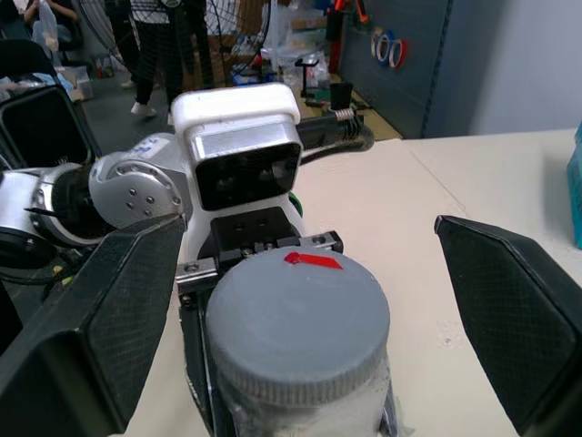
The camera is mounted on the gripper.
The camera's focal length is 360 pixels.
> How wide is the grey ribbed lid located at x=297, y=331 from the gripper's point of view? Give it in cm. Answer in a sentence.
The grey ribbed lid located at x=297, y=331 has a width of 4.1 centimeters.
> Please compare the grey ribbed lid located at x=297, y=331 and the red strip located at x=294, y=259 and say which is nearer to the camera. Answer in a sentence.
Of the grey ribbed lid located at x=297, y=331 and the red strip located at x=294, y=259, the one in front from the camera's view is the grey ribbed lid.
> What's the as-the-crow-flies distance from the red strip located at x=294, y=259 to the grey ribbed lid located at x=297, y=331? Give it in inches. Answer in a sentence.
Measured in 3D, the distance from the red strip located at x=294, y=259 to the grey ribbed lid located at x=297, y=331 is 1.0 inches.
